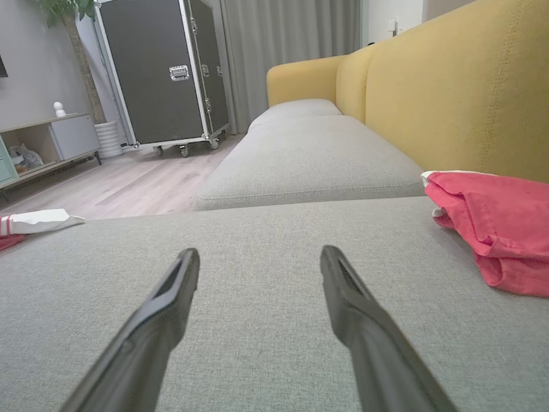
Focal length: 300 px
Query: Find out if pixel 164,167 is farther than 2000 mm from the camera
Result: Yes.
Query: What's the depth of pixel 392,287 in this frame?
Result: 265 mm.
Query: what is distance between pixel 50,357 and pixel 164,167
Result: 2481 mm.
Query: Is pixel 533,25 nearer than 210 mm to the camera or not?
Result: No.
Query: Please compute the straight-line distance between pixel 539,203 and pixel 392,287.
Result: 173 mm.
Query: What's the camera's distance to pixel 539,203?
Result: 299 mm.
Query: camera to pixel 236,312 distance pls
Result: 249 mm.
Query: Range to pixel 370,388?
Result: 65 mm.
